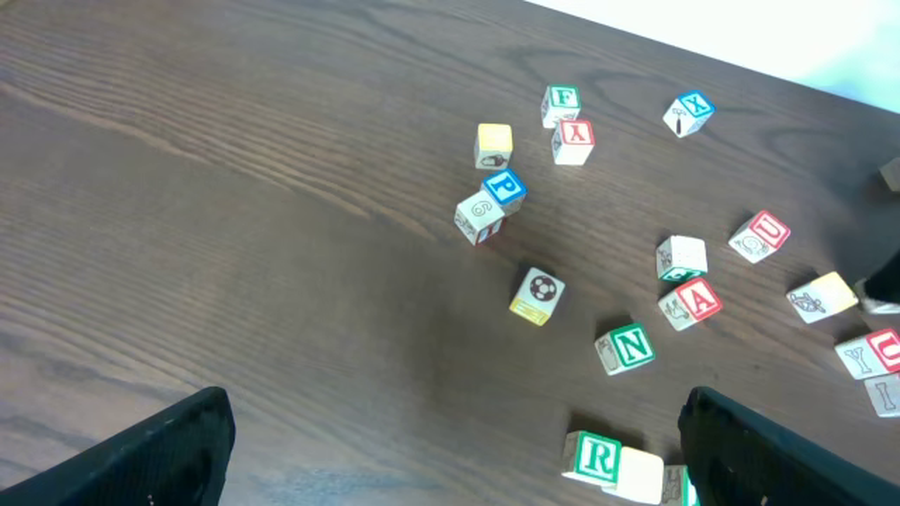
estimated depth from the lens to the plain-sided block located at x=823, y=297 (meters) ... 0.377
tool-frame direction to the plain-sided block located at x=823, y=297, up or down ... down
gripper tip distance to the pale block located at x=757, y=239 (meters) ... 0.411
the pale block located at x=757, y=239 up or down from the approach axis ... down
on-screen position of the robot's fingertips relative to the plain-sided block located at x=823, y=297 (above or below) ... below
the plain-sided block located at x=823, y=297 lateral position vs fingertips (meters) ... 0.309 right
